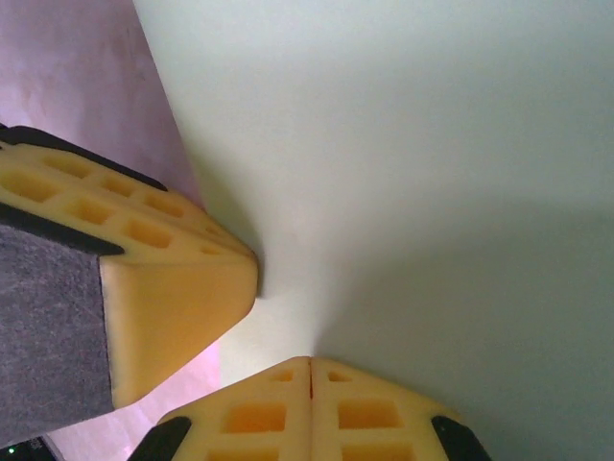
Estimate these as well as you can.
(1) Distance of the paper at (x=432, y=144) from the lens? [centimeters]
Solution: approx. 6.3 centimeters
(2) Distance of pixel (x=11, y=359) from the lens? [centimeters]
Solution: approx. 6.8 centimeters
(3) Distance of pixel (x=304, y=56) from the lens? [centimeters]
Solution: approx. 7.6 centimeters
(4) Distance of pixel (x=28, y=383) from the lens? [centimeters]
Solution: approx. 7.0 centimeters
